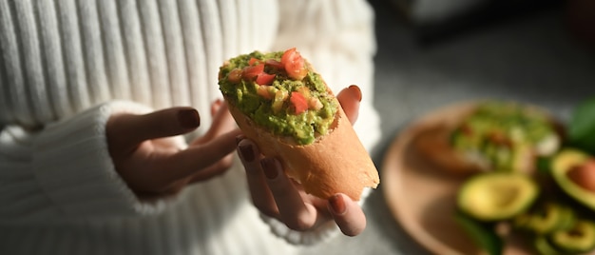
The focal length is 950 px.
[request] Give me the range from the camera to the avocado half at (x=497, y=195).
A. 29.7 centimetres B. 101.6 centimetres C. 44.8 centimetres D. 67.5 centimetres
[reply] B.
[request] In this picture, how far from the camera is the surface at (x=413, y=113)?
A. 60.9 centimetres B. 31.9 centimetres C. 222.1 centimetres D. 116.3 centimetres
[reply] D.
[request] Depth of the sweater cuff at (x=86, y=166) from the viewer?
A. 105.7 centimetres B. 69.9 centimetres
[reply] B.
